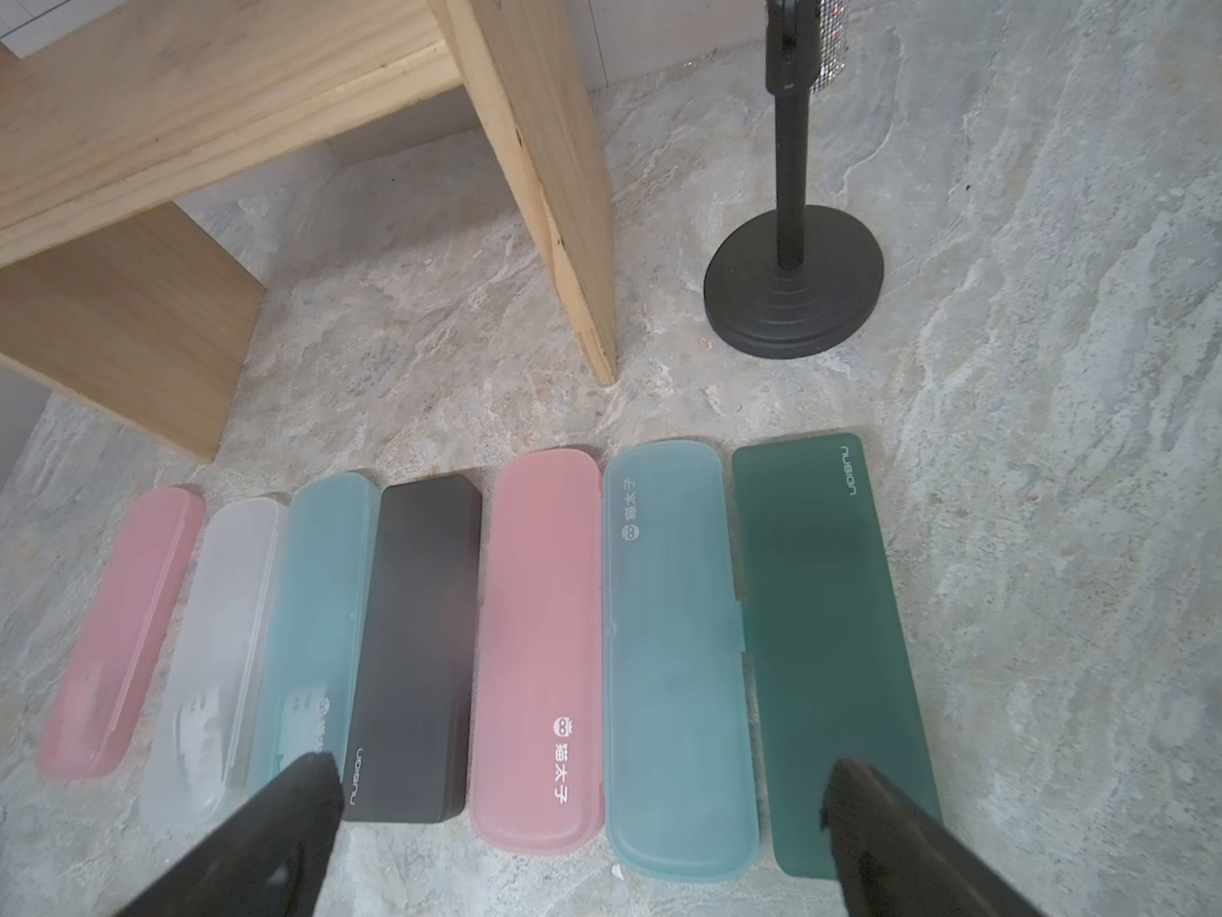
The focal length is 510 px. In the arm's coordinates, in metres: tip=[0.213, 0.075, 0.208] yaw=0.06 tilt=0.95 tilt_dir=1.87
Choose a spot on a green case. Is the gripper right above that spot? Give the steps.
Green case: pixel (823, 628)
Where the gripper would land: (700, 763)
Offset right in the image ~ 0.067 m
Offset up in the image ~ 0.057 m
Image right, in the arm's axes = (cos(yaw), sin(yaw)) = (cos(0.06), sin(0.06)) = (0.998, 0.060)
Image up, in the arm's axes = (-sin(yaw), cos(yaw)) = (-0.060, 0.998)
Move = offset right * image right + offset up * image up = 0.067 * (0.998, 0.060) + 0.057 * (-0.060, 0.998) = (0.063, 0.061) m
Target = tip + move = (0.213, 0.075) + (0.063, 0.061) = (0.276, 0.136) m
Distance to move = sqrt(0.063**2 + 0.061**2) = 0.088 m
Lined up (within 0.02 m)? 0.088 >= 0.02, so no
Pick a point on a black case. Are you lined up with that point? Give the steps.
Black case: pixel (405, 769)
Where the gripper would land: (700, 763)
Offset right in the image ~ -0.168 m
Offset up in the image ~ -0.005 m
Image right, in the arm's axes = (cos(yaw), sin(yaw)) = (cos(0.06), sin(0.06)) = (0.998, 0.060)
Image up, in the arm's axes = (-sin(yaw), cos(yaw)) = (-0.060, 0.998)
Move = offset right * image right + offset up * image up = -0.168 * (0.998, 0.060) + (-0.005) * (-0.060, 0.998) = (-0.167, -0.015) m
Target = tip + move = (0.213, 0.075) + (-0.167, -0.015) = (0.046, 0.060) m
Distance to move = sqrt((-0.167)**2 + (-0.015)**2) = 0.168 m
Lined up (within 0.02 m)? 0.168 >= 0.02, so no
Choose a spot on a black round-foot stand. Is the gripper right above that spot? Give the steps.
Black round-foot stand: pixel (793, 281)
Where the gripper would land: (700, 763)
Offset right in the image ~ 0.085 m
Offset up in the image ~ 0.262 m
Image right, in the arm's axes = (cos(yaw), sin(yaw)) = (cos(0.06), sin(0.06)) = (0.998, 0.060)
Image up, in the arm's axes = (-sin(yaw), cos(yaw)) = (-0.060, 0.998)
Move = offset right * image right + offset up * image up = 0.085 * (0.998, 0.060) + 0.262 * (-0.060, 0.998) = (0.069, 0.267) m
Target = tip + move = (0.213, 0.075) + (0.069, 0.267) = (0.282, 0.342) m
Distance to move = sqrt(0.069**2 + 0.267**2) = 0.276 m
Lined up (within 0.02 m)? 0.276 >= 0.02, so no
